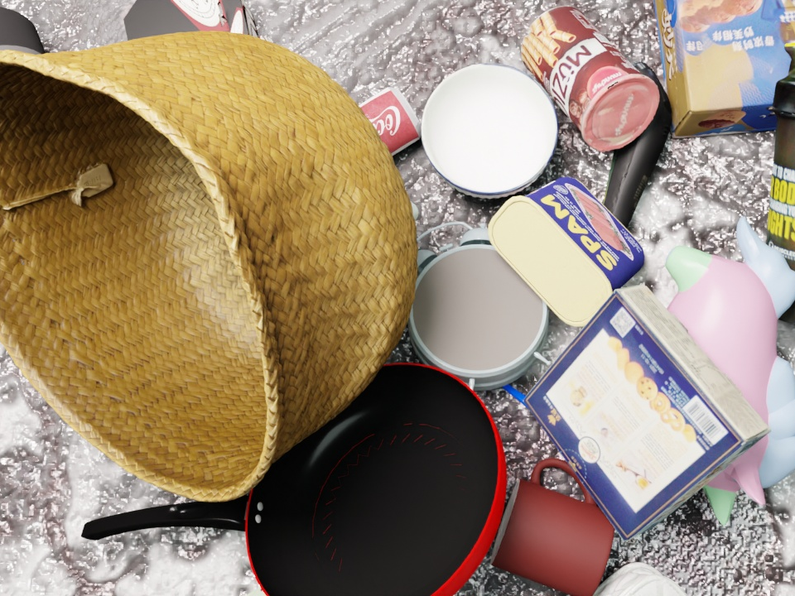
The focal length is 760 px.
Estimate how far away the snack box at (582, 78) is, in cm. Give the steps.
Edges: (530, 25), (643, 132)
True size ≈ 13.3 cm
Size in the image = √((643 - 530)² + (132 - 25)²) = 156 px
Depth = focal length · true size / size in the image = 760 · 13.3 / 156 = 64.8 cm
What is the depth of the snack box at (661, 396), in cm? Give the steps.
Edges: (575, 336), (701, 488)
True size ≈ 15.3 cm
Size in the image = √((701 - 575)² + (488 - 336)²) = 197 px
Depth = focal length · true size / size in the image = 760 · 15.3 / 197 = 59.0 cm
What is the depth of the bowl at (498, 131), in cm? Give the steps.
Edges: (421, 131), (557, 131)
True size ≈ 12.2 cm
Size in the image = 557 - 421 = 136 px
Depth = focal length · true size / size in the image = 760 · 12.2 / 136 = 68.2 cm
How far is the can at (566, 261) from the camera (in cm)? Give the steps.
Edges: (513, 196), (611, 295)
True size ≈ 11.8 cm
Size in the image = √((611 - 513)² + (295 - 196)²) = 139 px
Depth = focal length · true size / size in the image = 760 · 11.8 / 139 = 64.5 cm
